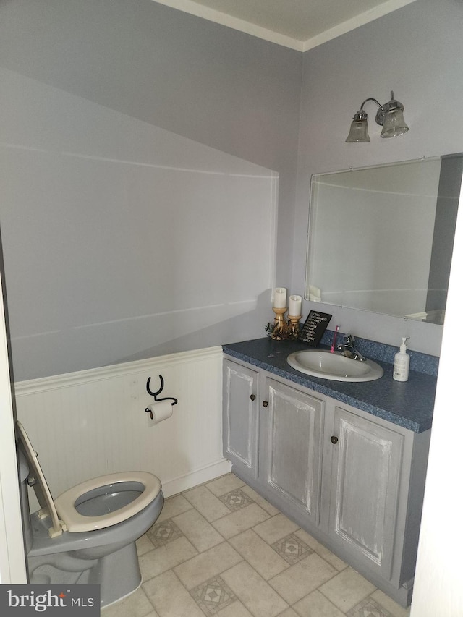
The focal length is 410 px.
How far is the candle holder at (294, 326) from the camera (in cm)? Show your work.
Edge pixels: (294, 316), (293, 339)
Actual span ≈ 14.7 cm
Apparent span = √((294 − 293)² + (339 − 316)²) = 23 px
Distance from the camera = focal length × actual span / apparent span = 410 × 14.7 / 23 = 262.0 cm
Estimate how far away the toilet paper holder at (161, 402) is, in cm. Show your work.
Edge pixels: (159, 374), (159, 422)
Actual span ≈ 25.7 cm
Apparent span = 422 − 374 = 48 px
Distance from the camera = focal length × actual span / apparent span = 410 × 25.7 / 48 = 219.5 cm
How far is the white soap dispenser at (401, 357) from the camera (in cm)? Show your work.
Edge pixels: (403, 337), (400, 382)
Actual span ≈ 20.9 cm
Apparent span = √((403 − 400)² + (382 − 337)²) = 45 px
Distance from the camera = focal length × actual span / apparent span = 410 × 20.9 / 45 = 190.4 cm
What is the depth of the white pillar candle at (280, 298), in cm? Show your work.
Edge pixels: (280, 287), (279, 308)
Actual span ≈ 13.2 cm
Apparent span = √((280 − 279)² + (308 − 287)²) = 21 px
Distance from the camera = focal length × actual span / apparent span = 410 × 13.2 / 21 = 257.7 cm
